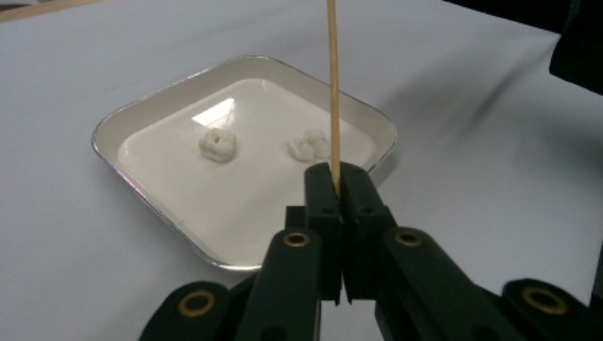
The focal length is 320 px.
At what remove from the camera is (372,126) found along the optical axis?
0.223 meters

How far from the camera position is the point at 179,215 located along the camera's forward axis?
0.172 m

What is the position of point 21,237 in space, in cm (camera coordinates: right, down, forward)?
(-14.3, 3.4, 15.8)

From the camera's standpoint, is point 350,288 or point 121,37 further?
point 121,37

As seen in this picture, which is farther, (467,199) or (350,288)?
(467,199)

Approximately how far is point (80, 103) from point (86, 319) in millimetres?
168

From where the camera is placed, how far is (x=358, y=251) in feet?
0.240

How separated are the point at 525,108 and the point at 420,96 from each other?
3.50 inches

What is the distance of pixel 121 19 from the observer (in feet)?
1.095

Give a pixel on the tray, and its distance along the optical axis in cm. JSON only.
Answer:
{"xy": [137, 121], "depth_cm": 21.1}

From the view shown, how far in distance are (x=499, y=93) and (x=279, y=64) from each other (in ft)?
0.649

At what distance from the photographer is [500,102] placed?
0.273 m

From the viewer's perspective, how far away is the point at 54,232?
161mm

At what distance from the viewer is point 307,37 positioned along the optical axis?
33.7cm

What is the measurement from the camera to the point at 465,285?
54mm

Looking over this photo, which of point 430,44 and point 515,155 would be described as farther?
point 430,44

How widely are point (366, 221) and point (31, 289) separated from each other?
0.160 m

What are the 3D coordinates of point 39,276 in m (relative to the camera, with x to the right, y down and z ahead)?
(-0.123, 0.050, 0.146)
